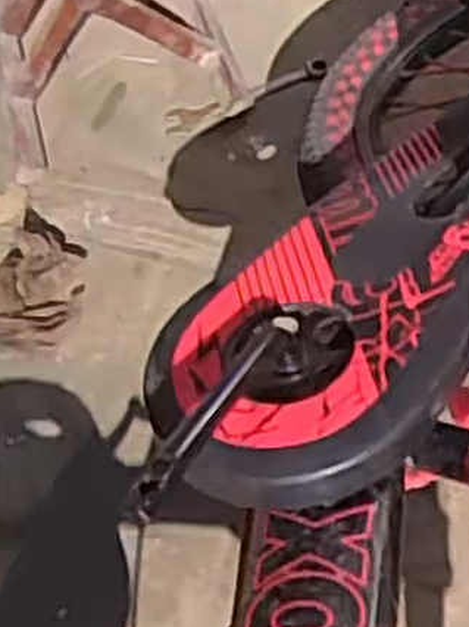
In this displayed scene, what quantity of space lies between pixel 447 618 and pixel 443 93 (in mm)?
407

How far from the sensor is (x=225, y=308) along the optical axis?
622 mm

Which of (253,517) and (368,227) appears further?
(368,227)

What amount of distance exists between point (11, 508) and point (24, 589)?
0.259ft

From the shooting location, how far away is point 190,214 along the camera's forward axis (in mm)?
1103

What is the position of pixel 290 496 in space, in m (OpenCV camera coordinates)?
(0.028, 0.089, 0.542)

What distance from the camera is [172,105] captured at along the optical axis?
1.201m

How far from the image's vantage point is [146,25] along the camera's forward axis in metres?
1.148

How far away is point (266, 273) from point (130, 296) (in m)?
0.445

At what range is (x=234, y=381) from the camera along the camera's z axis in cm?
55.0

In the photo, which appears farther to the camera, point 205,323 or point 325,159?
point 325,159

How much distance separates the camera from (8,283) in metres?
1.048

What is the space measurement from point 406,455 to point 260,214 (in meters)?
0.585

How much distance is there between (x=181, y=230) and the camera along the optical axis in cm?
109.3

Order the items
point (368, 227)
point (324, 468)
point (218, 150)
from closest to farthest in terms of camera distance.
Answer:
point (324, 468) → point (368, 227) → point (218, 150)

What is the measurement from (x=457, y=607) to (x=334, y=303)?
35.8 cm

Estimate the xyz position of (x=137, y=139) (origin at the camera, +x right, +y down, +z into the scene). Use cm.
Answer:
(-10.5, -18.9, 118.7)

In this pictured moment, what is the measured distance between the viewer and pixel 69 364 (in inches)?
40.52

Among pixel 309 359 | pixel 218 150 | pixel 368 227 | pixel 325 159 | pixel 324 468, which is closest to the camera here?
pixel 324 468

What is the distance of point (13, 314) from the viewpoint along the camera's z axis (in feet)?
3.367

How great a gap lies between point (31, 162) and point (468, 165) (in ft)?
1.979

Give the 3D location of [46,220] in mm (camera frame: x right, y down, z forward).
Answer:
(-189, -95, 1116)
